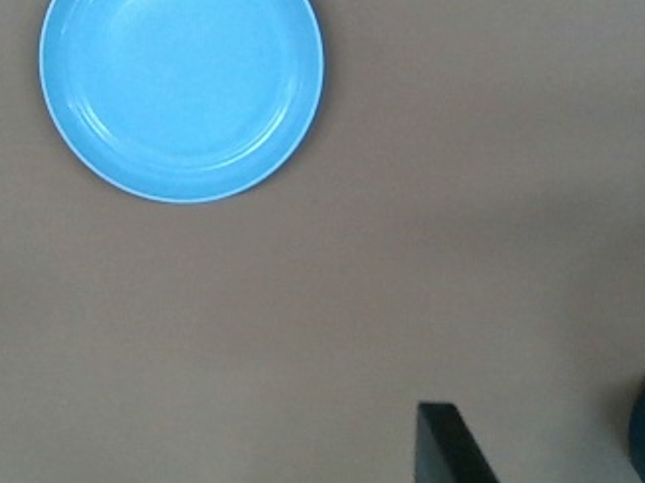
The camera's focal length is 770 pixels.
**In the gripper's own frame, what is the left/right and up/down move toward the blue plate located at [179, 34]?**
3.5 cm left and 9.1 cm up

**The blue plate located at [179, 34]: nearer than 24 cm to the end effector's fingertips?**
No

